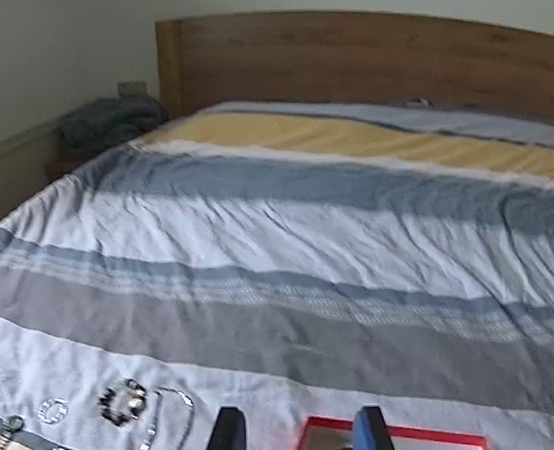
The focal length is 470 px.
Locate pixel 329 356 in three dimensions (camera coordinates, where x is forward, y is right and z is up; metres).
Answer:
(0.621, 0.072, -0.181)

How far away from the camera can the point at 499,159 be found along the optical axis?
54.60 inches

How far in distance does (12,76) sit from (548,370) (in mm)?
2082

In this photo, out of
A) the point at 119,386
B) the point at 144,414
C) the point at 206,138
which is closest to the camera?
the point at 144,414

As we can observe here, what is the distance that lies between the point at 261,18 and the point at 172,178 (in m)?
0.918

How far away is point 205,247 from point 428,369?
51.4cm

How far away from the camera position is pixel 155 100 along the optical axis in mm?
2116

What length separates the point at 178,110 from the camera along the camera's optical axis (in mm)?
2093

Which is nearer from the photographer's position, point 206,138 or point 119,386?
point 119,386

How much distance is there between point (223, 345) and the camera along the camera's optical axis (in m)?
0.647

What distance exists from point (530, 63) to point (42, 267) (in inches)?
71.71

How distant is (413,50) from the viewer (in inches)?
67.85

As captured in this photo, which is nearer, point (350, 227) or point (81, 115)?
point (350, 227)

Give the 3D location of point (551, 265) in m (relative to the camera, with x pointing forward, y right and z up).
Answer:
(0.849, 0.572, -0.068)

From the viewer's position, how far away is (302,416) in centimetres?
52.1

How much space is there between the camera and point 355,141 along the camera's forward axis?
1508 mm

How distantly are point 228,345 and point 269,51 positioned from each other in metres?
1.535

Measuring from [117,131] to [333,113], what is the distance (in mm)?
970

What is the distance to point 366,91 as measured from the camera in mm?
1835

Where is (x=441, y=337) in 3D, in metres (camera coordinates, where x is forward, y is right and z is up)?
(0.647, 0.245, -0.163)

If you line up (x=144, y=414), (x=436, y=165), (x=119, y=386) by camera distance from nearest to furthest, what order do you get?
(x=144, y=414)
(x=119, y=386)
(x=436, y=165)

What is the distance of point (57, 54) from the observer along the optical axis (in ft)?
6.360
